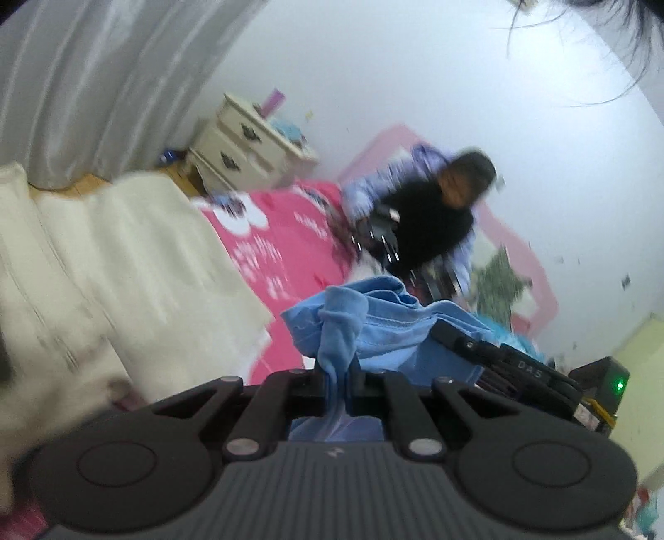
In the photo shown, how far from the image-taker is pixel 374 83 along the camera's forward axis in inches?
61.78

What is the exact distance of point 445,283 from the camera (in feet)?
3.688

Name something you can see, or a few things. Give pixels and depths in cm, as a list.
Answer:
- cream nightstand [245,145]: 150.8 cm
- pink flowered bedspread [286,258]: 72.2 cm
- light blue garment [385,327]: 17.9 cm

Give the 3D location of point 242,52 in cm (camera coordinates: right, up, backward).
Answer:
(-56.3, 142.6, -145.8)

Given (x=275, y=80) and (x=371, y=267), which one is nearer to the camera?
(x=371, y=267)

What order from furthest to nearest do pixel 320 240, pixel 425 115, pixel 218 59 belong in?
pixel 425 115, pixel 218 59, pixel 320 240

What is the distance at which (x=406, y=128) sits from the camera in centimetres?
161.9

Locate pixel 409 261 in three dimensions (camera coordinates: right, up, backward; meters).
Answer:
(0.279, 0.082, -1.130)

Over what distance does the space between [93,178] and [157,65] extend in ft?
1.984

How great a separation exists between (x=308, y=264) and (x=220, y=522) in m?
0.754

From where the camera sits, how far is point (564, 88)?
1.230 metres

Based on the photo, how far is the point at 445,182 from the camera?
106.1 centimetres

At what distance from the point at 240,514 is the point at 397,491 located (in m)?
0.028

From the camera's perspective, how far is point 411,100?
5.097ft

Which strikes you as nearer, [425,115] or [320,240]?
[320,240]

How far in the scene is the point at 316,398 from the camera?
94 mm

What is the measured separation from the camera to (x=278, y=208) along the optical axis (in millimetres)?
904

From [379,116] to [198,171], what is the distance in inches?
44.81
